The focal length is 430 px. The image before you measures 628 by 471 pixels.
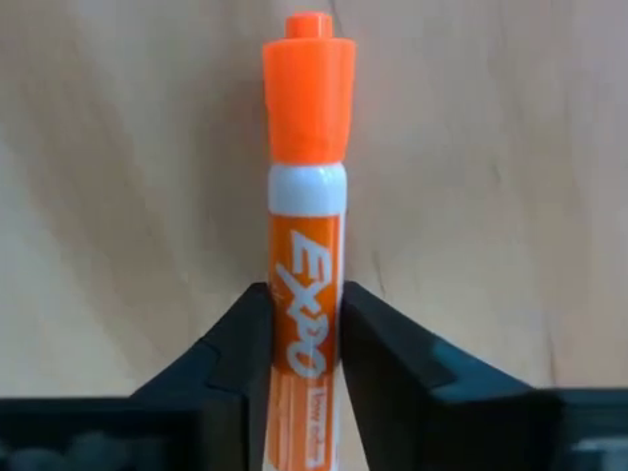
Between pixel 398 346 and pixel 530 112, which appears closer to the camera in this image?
pixel 398 346

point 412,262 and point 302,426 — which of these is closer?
point 302,426

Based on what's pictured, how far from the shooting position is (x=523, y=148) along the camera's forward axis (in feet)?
0.379

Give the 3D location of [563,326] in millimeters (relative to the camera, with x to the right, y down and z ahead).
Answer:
(72, 26, 133)

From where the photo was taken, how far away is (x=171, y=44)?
10.1cm

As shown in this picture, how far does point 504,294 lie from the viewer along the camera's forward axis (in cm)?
12.9

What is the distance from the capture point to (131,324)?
12.4 centimetres

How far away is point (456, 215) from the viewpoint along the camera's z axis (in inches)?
4.72

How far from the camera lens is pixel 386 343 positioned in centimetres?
7.7

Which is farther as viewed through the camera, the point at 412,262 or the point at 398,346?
the point at 412,262

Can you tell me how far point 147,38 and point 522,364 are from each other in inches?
5.45

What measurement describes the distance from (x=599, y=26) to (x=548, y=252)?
5.7cm

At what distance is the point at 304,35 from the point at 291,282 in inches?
1.95

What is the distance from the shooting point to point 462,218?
0.395 feet

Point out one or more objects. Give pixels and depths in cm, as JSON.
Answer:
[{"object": "orange marker", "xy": [308, 207], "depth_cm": 8.8}]

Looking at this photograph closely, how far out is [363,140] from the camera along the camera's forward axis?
4.40 inches

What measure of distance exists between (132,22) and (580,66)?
0.108m

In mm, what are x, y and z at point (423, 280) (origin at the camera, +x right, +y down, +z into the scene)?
(30, 13, 126)
